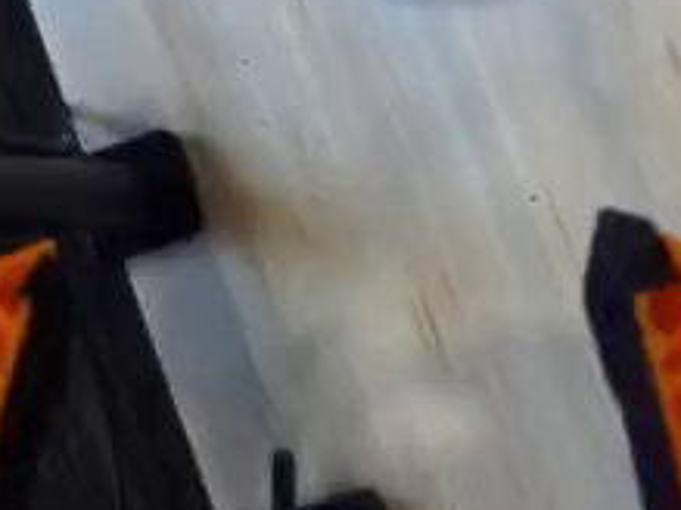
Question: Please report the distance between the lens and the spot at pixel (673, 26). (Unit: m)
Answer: It's roughly 0.441 meters from the lens.

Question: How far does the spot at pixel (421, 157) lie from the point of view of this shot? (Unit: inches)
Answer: Maybe 18.0 inches.

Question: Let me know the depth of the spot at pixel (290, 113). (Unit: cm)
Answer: Around 46.6 centimeters.

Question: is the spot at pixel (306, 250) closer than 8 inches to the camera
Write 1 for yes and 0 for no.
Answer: 0

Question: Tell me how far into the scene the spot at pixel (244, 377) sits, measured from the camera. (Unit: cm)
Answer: The spot at pixel (244, 377) sits about 47.1 centimeters away.

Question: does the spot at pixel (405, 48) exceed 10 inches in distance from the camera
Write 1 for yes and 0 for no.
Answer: 1

